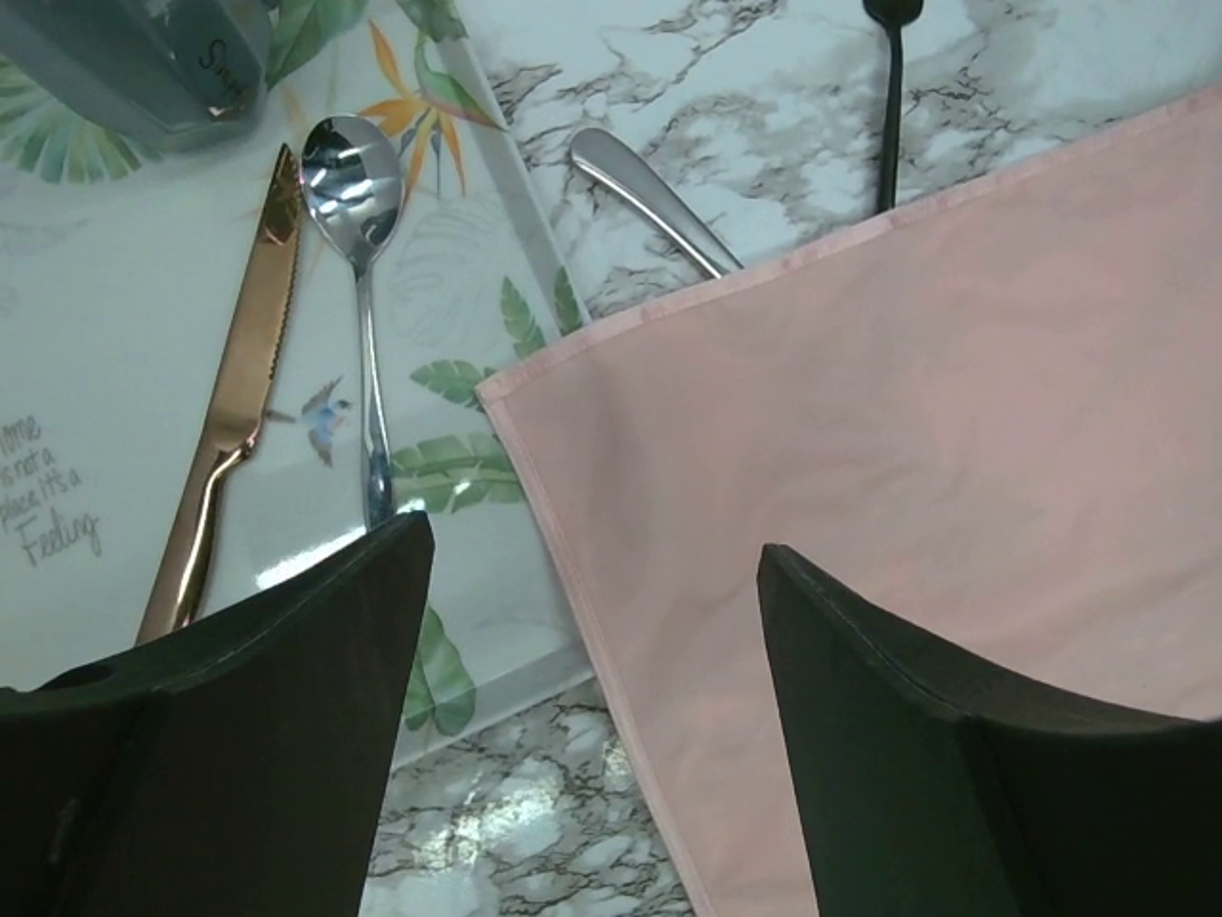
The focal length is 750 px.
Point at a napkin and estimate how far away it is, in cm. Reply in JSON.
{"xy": [917, 381], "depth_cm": 31.7}
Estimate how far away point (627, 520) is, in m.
0.300
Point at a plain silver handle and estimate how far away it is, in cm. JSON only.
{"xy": [646, 197], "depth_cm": 30.3}
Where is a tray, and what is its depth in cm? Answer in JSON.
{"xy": [115, 323], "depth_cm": 27.6}
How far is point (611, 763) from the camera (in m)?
0.305
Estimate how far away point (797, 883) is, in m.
0.312
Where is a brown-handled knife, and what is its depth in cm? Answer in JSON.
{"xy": [239, 381], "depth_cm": 27.8}
